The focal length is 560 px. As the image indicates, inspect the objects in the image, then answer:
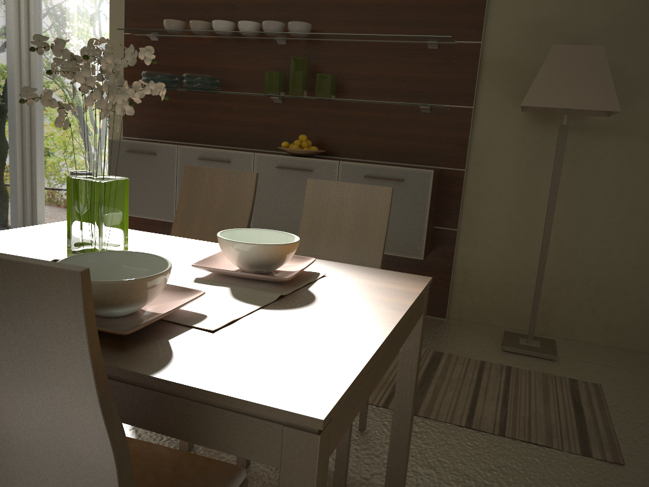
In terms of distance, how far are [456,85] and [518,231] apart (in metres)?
1.04

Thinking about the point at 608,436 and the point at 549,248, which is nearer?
the point at 608,436

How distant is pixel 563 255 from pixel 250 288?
2819mm

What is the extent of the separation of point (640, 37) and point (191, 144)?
10.3 feet

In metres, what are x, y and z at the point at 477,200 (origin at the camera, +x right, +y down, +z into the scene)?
(1.03, -0.29, 3.77)

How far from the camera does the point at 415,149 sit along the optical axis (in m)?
3.82

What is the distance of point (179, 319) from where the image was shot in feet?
3.87

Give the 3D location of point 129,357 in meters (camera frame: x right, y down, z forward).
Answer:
(-0.34, 0.20, 0.98)

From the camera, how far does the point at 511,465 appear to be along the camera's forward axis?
2.18 m

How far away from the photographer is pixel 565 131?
3227 mm

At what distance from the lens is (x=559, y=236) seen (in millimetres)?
3635

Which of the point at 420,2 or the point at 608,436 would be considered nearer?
the point at 608,436

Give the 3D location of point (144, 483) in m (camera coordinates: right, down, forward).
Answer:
(-0.36, 0.48, 1.12)

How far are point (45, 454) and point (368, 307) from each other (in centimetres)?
78

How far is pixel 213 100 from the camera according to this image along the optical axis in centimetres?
428

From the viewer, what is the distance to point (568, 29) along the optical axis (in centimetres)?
344

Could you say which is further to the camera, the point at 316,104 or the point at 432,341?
the point at 316,104

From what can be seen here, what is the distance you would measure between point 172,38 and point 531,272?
314 centimetres

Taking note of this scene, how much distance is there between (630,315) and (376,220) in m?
2.27

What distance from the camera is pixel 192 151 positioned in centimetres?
402

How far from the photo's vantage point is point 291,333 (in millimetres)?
1158

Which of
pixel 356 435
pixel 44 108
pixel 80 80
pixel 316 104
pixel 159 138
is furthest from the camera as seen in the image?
pixel 44 108

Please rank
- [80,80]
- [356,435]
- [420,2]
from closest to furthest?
[80,80] → [356,435] → [420,2]
